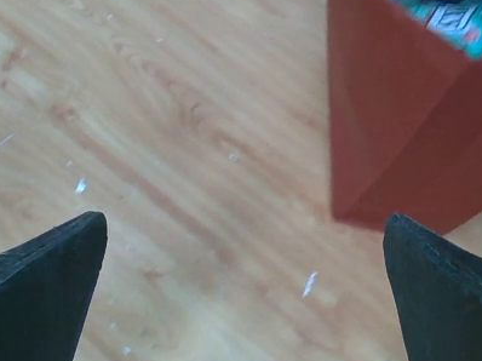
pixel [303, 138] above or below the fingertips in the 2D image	Above.
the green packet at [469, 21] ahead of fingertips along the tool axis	308 mm.
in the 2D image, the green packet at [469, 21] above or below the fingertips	Above.
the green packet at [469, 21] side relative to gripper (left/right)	Right.
